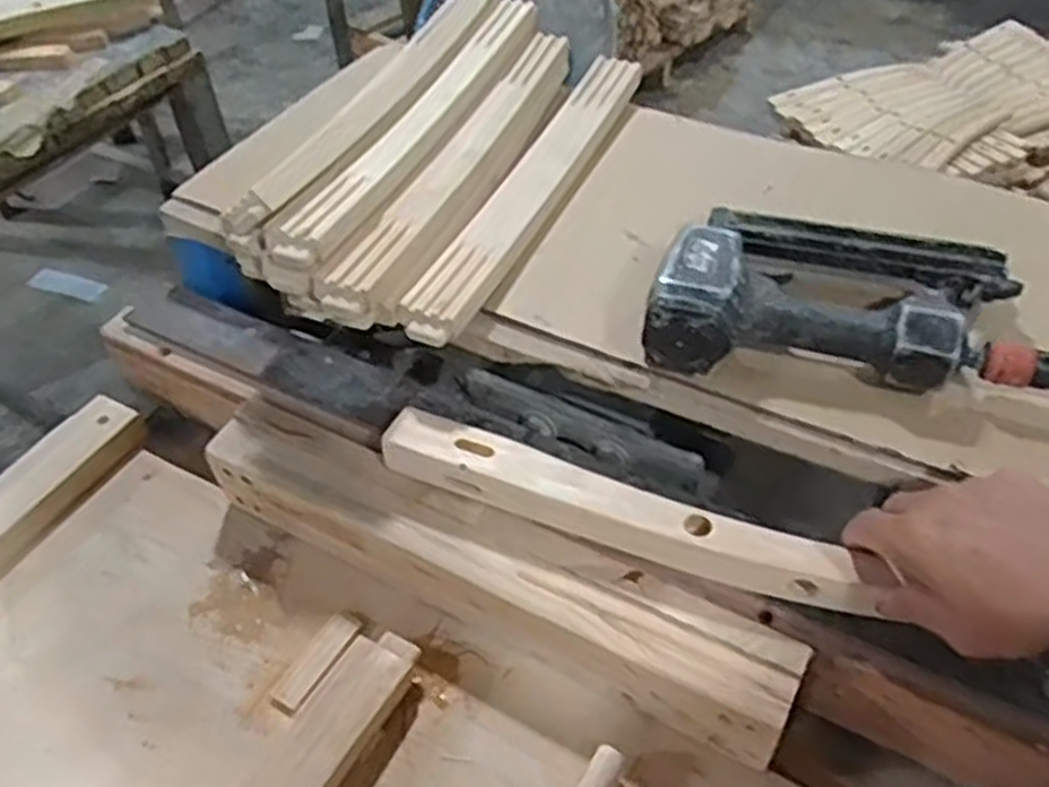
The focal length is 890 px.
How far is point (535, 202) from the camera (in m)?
0.720
